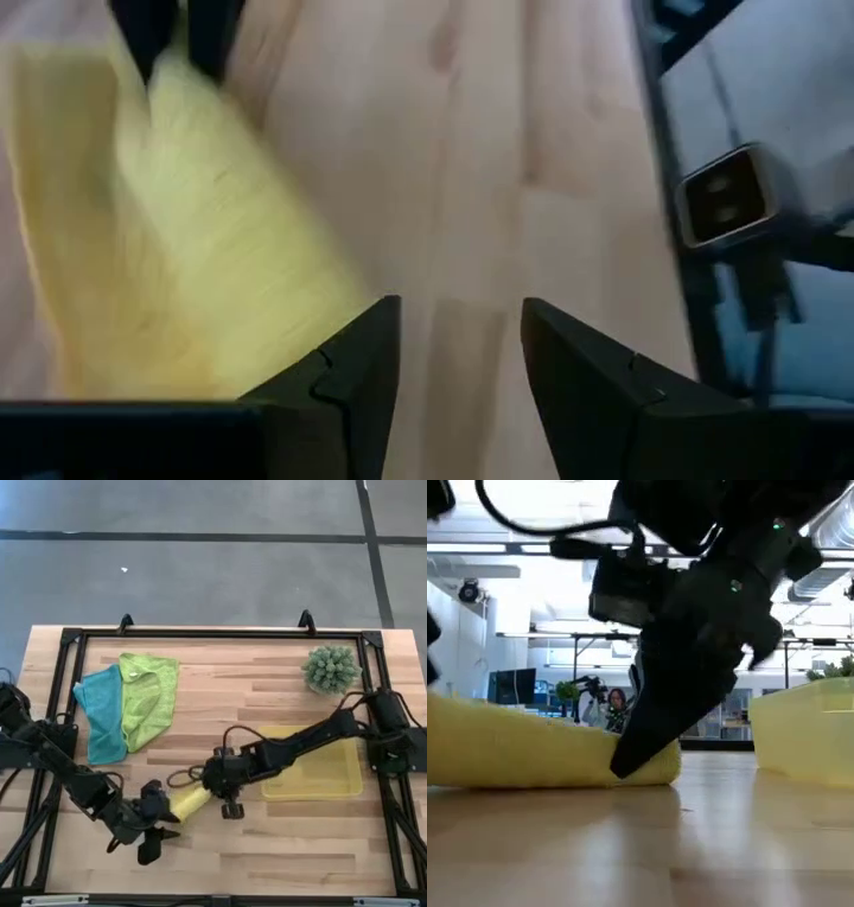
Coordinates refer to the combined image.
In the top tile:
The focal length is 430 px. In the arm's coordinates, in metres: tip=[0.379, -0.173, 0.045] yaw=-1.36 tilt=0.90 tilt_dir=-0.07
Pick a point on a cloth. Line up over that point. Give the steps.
Cloth: pixel (174, 241)
Spot straight below the gripper: (409, 366)
Error right in the picture ~ -0.082 m
Error up in the picture ~ 0.030 m
Picture right, in the arm's axes = (cos(yaw), sin(yaw)) = (cos(-1.36), sin(-1.36)) = (0.209, -0.978)
Picture up, in the arm's axes = (-sin(yaw), cos(yaw)) = (0.978, 0.209)
Move = error right * picture right + error up * picture up = -0.082 * (0.209, -0.978) + 0.030 * (0.978, 0.209) = (0.012, 0.086) m
Target = tip + move = (0.379, -0.173) + (0.012, 0.086) = (0.391, -0.087) m
Distance to move = sqrt(0.012**2 + 0.086**2) = 0.087 m
Lined up before moving (within 0.02 m)? 0.087 >= 0.02, so no
